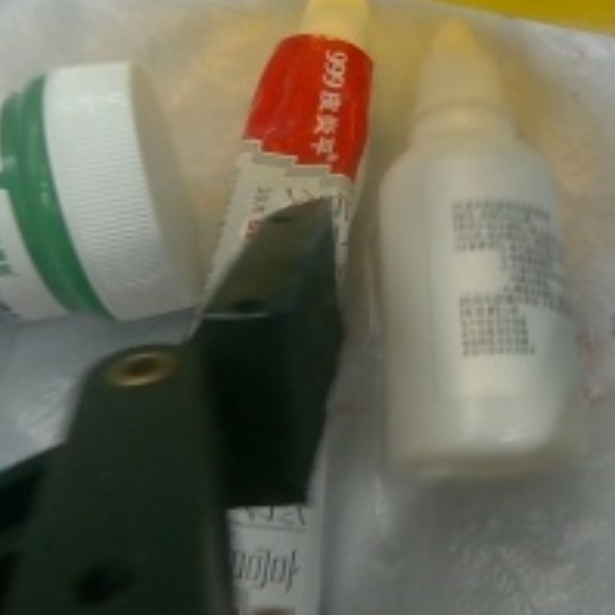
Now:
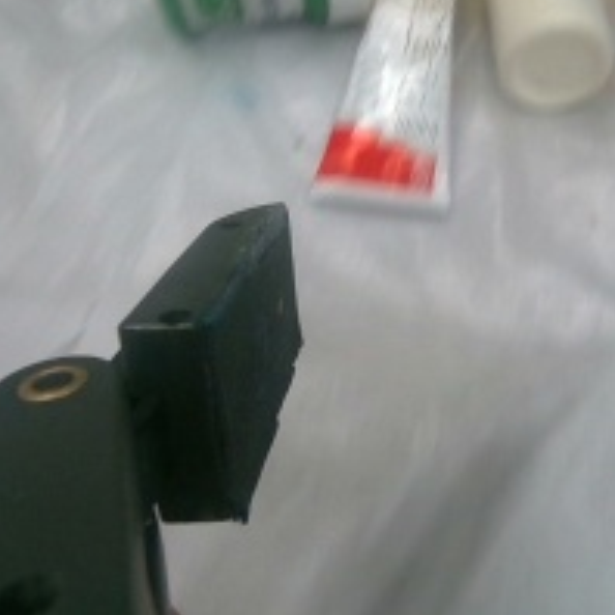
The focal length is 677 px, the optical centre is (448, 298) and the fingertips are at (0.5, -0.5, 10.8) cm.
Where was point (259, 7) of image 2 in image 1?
out of view
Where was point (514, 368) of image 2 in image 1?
out of view
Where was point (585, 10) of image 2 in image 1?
[531, 390]
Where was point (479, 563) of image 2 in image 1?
out of view
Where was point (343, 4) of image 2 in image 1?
[129, 306]
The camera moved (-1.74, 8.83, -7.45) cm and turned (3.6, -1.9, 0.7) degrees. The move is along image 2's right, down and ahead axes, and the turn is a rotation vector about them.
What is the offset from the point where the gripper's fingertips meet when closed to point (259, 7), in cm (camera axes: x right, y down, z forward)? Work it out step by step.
In image 1: out of view, so can't triangulate
Estimated depth ~ 17.9 cm
Right of the camera = (x - centre x) * depth / focal length = (259 - 448) * 17.9 / 677 = -5.0 cm
Down from the camera = (y - centre y) * depth / focal length = (7 - 298) * 17.9 / 677 = -7.7 cm
From the fingertips = (right, down, depth) - fingertips = (-5.0, -7.7, 17.9) - (0.5, -0.5, 10.8) = (-5.5, -7.2, 7.1) cm
Would the fingertips close on that exact spot? no
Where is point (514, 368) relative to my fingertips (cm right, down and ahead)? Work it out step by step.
In image 1: out of view, so can't triangulate
Estimated depth ~ 15.0 cm
Right of the camera = (x - centre x) * depth / focal length = (514 - 448) * 15.0 / 677 = 1.5 cm
Down from the camera = (y - centre y) * depth / focal length = (368 - 298) * 15.0 / 677 = 1.6 cm
From the fingertips = (right, down, depth) - fingertips = (1.5, 1.6, 15.0) - (0.5, -0.5, 10.8) = (1.0, 2.1, 4.2) cm
Would the fingertips close on that exact spot? no
